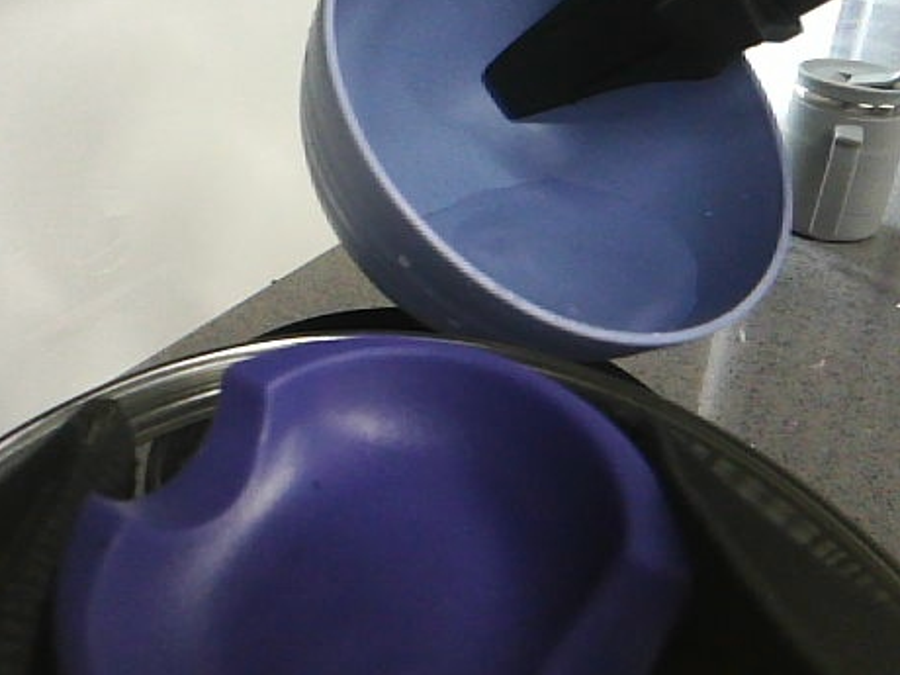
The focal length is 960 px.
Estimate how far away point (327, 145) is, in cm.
24.3
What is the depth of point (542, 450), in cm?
9.9
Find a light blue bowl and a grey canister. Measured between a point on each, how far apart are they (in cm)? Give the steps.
Light blue bowl: pixel (607, 227), depth ≈ 31.0 cm
Grey canister: pixel (846, 130), depth ≈ 70.7 cm
Offset in the image plane ≈ 27.6 cm
Depth offset = 70.7 - 31.0 = 39.7 cm
Total distance = √(offset in the image plane² + depth offset²) = √(27.6² + 39.7²) = 48.4 cm
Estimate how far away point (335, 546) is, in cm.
9.3
